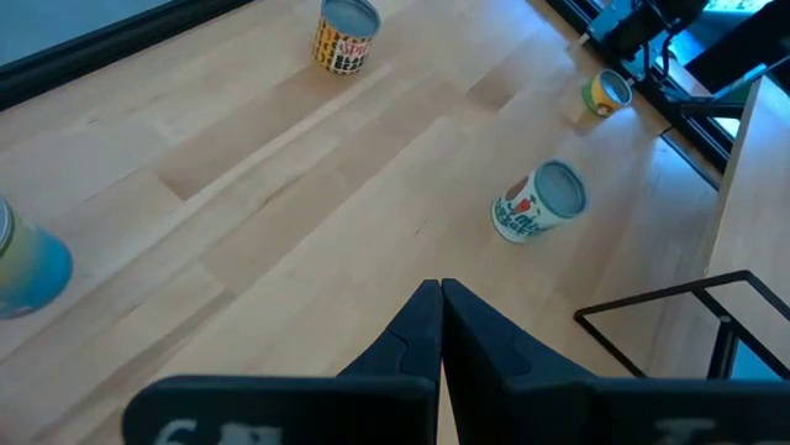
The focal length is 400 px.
In the image, the sideways direction away from the yellow-green can located at column 349, row 24 for the gripper is right.
To get the small can located at column 544, row 202 to the position of the yellow-green can located at column 349, row 24, move it in camera terms 19.7 centimeters to the left, 18.8 centimeters up and 2.0 centimeters forward.
